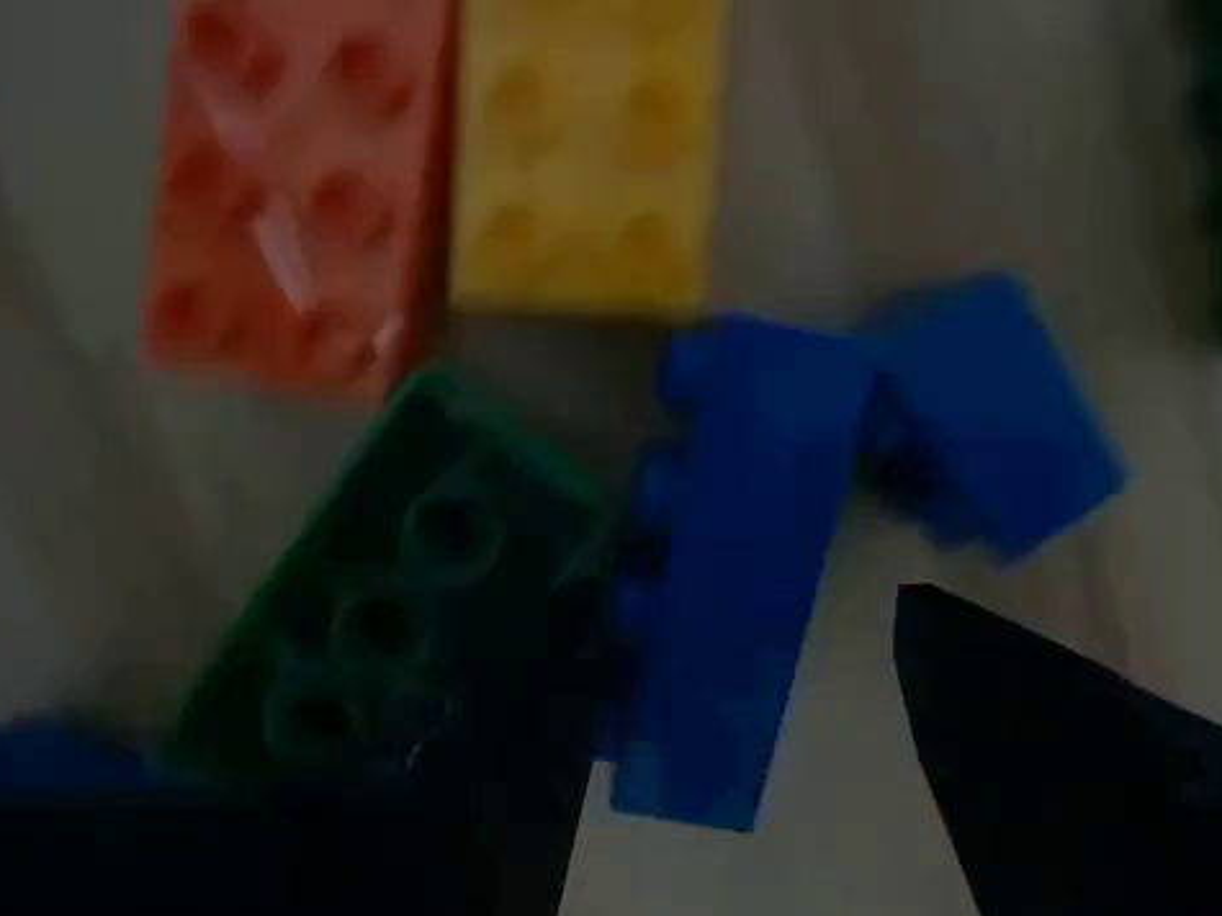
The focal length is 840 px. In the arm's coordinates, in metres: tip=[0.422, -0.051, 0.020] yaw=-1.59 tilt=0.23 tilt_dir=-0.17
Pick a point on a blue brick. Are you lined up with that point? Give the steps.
Blue brick: pixel (737, 580)
Spot straight below the gripper: (760, 609)
Offset right in the picture ~ -0.004 m
Offset up in the picture ~ 0.005 m
Picture right, in the arm's axes = (cos(yaw), sin(yaw)) = (cos(-1.59), sin(-1.59)) = (-0.019, -1.000)
Picture up, in the arm's axes = (-sin(yaw), cos(yaw)) = (1.000, -0.019)
Move = offset right * picture right + offset up * picture up = -0.004 * (-0.019, -1.000) + 0.005 * (1.000, -0.019) = (0.005, 0.004) m
Goal = tip + move = (0.422, -0.051) + (0.005, 0.004) = (0.427, -0.047) m
Length of the move = sqrt(0.005**2 + 0.004**2) = 0.006 m
Lined up (within 0.02 m)? 0.006 < 0.02, so yes
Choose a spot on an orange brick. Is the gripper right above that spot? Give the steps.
Orange brick: pixel (299, 194)
Spot straight below the gripper: (760, 609)
Offset right in the picture ~ -0.058 m
Offset up in the picture ~ 0.053 m
Picture right, in the arm's axes = (cos(yaw), sin(yaw)) = (cos(-1.59), sin(-1.59)) = (-0.019, -1.000)
Picture up, in the arm's axes = (-sin(yaw), cos(yaw)) = (1.000, -0.019)
Move = offset right * picture right + offset up * picture up = -0.058 * (-0.019, -1.000) + 0.053 * (1.000, -0.019) = (0.054, 0.057) m
Goal = tip + move = (0.422, -0.051) + (0.054, 0.057) = (0.476, 0.006) m
Length of the move = sqrt(0.054**2 + 0.057**2) = 0.079 m
Lined up (within 0.02 m)? 0.079 >= 0.02, so no
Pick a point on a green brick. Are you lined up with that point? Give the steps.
Green brick: pixel (402, 603)
Spot straight below the gripper: (760, 609)
Offset right in the picture ~ -0.048 m
Offset up in the picture ~ 0.000 m
Picture right, in the arm's axes = (cos(yaw), sin(yaw)) = (cos(-1.59), sin(-1.59)) = (-0.019, -1.000)
Picture up, in the arm's axes = (-sin(yaw), cos(yaw)) = (1.000, -0.019)
Move = offset right * picture right + offset up * picture up = -0.048 * (-0.019, -1.000) + 0.000 * (1.000, -0.019) = (0.001, 0.048) m
Goal = tip + move = (0.422, -0.051) + (0.001, 0.048) = (0.423, -0.003) m
Length of the move = sqrt(0.001**2 + 0.048**2) = 0.048 m
Lined up (within 0.02 m)? 0.048 >= 0.02, so no
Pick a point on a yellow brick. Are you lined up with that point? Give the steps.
Yellow brick: pixel (582, 142)
Spot straight below the gripper: (760, 609)
Offset right in the picture ~ -0.023 m
Offset up in the picture ~ 0.060 m
Picture right, in the arm's axes = (cos(yaw), sin(yaw)) = (cos(-1.59), sin(-1.59)) = (-0.019, -1.000)
Picture up, in the arm's axes = (-sin(yaw), cos(yaw)) = (1.000, -0.019)
Move = offset right * picture right + offset up * picture up = -0.023 * (-0.019, -1.000) + 0.060 * (1.000, -0.019) = (0.060, 0.022) m
Goal = tip + move = (0.422, -0.051) + (0.060, 0.022) = (0.482, -0.029) m
Length of the move = sqrt(0.060**2 + 0.022**2) = 0.064 m
Lined up (within 0.02 m)? 0.064 >= 0.02, so no
